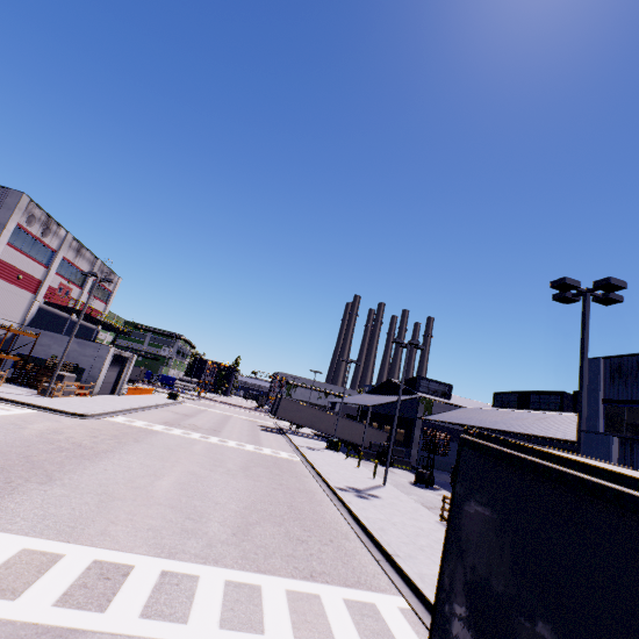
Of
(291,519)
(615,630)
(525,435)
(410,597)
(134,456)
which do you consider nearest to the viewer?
(615,630)

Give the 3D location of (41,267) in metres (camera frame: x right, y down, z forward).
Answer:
(-26.63, -5.08, 37.16)

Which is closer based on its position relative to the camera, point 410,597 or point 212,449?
point 410,597

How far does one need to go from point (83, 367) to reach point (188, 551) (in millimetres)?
33729

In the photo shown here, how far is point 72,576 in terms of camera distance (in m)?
7.74

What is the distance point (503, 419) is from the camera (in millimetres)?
32561

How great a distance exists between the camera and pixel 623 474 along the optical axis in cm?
248

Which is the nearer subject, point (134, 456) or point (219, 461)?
point (134, 456)

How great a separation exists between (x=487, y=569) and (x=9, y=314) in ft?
141

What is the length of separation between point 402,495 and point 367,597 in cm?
1466

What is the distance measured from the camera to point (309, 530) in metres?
13.6

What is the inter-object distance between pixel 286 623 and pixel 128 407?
3257cm

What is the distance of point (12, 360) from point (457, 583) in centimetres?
4421

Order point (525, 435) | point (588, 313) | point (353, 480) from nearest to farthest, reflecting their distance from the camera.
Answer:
1. point (588, 313)
2. point (353, 480)
3. point (525, 435)

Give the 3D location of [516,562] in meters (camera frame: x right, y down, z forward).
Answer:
(1.71, 2.09, 3.23)

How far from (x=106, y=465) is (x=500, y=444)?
16.7 metres

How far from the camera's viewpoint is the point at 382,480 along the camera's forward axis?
89.7 feet

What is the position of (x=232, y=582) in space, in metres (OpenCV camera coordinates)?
(-1.91, 5.90, 8.83)

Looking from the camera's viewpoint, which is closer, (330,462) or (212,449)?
(212,449)

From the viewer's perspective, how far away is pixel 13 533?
8870 millimetres

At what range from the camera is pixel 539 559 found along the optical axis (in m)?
3.01

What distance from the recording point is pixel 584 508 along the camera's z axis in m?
2.72

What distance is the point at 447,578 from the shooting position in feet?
13.4
